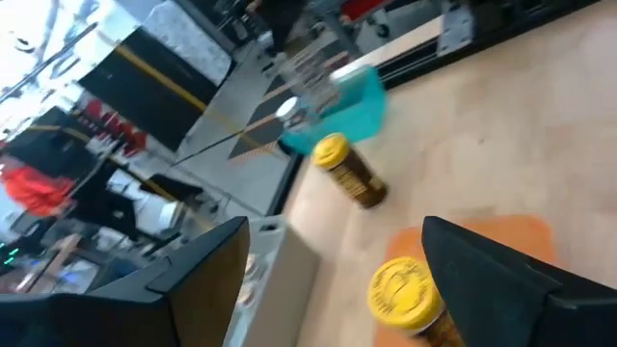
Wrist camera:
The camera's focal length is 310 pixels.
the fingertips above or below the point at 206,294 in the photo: Above.
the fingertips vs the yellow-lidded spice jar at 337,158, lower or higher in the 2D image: Lower.
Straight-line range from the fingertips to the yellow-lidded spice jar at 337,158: 10.5in.
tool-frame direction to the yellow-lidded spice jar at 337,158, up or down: Down.
